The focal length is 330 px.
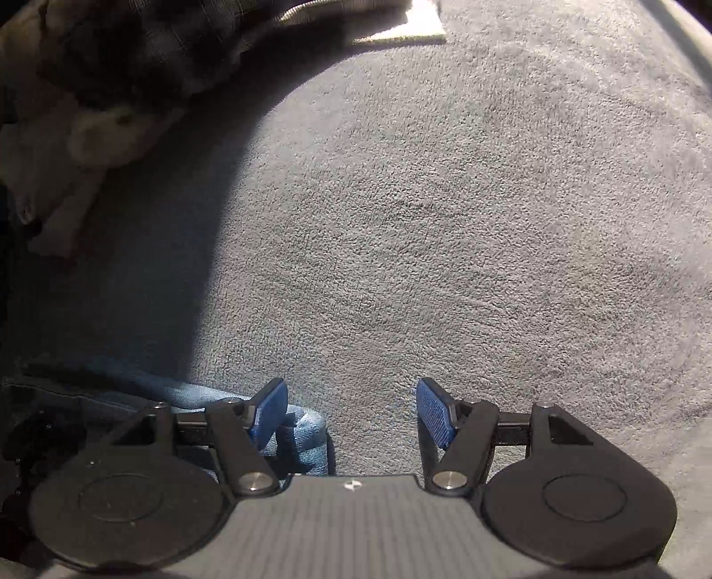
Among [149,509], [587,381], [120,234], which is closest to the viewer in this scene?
[149,509]

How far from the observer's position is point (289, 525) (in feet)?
0.144

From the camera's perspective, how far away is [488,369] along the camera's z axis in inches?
6.86

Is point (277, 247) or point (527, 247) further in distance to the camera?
point (277, 247)

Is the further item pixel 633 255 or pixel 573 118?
pixel 573 118

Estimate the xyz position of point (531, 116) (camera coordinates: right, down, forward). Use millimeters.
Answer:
(134, -144, 194)

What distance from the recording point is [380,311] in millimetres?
197

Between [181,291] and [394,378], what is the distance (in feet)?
0.593

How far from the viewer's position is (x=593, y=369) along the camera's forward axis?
0.511 ft

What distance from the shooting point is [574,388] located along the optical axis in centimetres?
15.7

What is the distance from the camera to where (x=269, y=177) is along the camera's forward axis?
0.786ft

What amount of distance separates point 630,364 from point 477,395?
10.4cm

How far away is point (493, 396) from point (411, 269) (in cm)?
8.9

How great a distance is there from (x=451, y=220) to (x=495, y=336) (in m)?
0.076

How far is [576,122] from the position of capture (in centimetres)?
18.4

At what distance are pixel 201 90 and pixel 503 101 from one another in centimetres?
27.8

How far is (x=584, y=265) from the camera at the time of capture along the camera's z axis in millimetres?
168

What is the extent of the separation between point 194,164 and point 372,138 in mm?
175

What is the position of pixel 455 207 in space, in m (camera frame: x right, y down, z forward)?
(0.064, -0.063, 0.197)

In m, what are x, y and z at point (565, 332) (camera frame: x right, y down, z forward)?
(0.124, 0.015, 0.165)

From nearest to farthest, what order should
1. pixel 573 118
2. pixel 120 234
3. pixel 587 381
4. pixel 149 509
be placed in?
pixel 149 509 < pixel 587 381 < pixel 573 118 < pixel 120 234

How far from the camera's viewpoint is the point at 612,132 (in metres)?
0.173
